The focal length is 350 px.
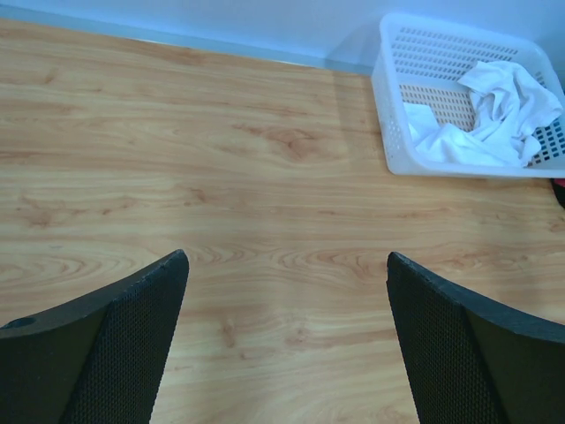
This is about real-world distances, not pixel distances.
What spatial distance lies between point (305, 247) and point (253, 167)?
0.136 m

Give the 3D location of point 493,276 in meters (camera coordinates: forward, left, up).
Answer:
(0.560, -0.337, -0.101)

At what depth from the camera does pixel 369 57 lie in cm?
61.3

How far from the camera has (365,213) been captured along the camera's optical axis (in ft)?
1.723

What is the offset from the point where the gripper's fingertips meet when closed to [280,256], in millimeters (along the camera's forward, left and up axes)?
(316, 10, -36)

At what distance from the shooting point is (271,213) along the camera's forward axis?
0.480 meters

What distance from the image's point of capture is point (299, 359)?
0.431 metres

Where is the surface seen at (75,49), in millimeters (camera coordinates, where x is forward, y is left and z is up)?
(468, 293, 228)

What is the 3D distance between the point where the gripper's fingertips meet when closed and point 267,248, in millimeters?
316

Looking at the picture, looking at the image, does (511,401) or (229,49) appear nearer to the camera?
(511,401)

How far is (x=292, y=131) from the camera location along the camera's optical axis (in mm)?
531

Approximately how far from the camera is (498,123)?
0.605 meters

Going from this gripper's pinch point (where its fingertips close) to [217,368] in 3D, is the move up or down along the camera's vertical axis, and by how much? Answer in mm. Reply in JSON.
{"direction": "down", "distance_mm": 160}

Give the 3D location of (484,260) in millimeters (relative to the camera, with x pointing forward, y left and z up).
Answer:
(564, -323, -75)

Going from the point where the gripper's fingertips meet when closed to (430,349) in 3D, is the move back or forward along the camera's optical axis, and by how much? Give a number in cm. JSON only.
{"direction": "back", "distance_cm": 4.6}

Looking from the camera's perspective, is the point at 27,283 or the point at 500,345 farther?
the point at 27,283

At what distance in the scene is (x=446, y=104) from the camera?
64.2 centimetres

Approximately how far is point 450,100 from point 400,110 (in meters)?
0.251

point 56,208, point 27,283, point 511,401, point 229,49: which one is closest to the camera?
point 511,401

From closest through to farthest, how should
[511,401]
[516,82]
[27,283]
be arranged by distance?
[511,401]
[27,283]
[516,82]

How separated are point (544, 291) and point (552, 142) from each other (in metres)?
0.255

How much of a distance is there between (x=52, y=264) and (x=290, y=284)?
0.281 m

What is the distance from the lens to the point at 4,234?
37.8 centimetres

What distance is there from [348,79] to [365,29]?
8.1 centimetres

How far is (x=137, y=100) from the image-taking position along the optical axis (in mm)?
472

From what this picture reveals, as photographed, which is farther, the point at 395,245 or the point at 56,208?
the point at 395,245

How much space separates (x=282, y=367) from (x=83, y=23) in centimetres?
54.3
